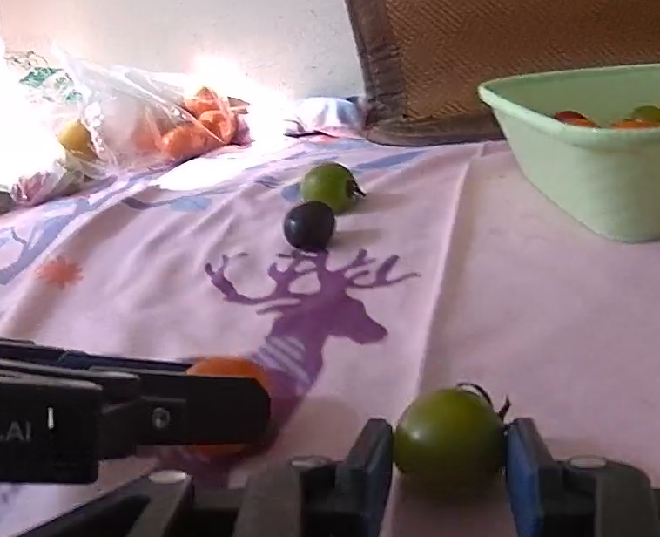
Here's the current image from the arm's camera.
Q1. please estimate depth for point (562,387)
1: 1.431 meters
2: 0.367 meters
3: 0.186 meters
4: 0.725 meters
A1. 3

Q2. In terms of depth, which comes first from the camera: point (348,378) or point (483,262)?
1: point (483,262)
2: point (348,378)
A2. 2

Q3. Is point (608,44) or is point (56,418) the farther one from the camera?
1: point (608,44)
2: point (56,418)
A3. 1

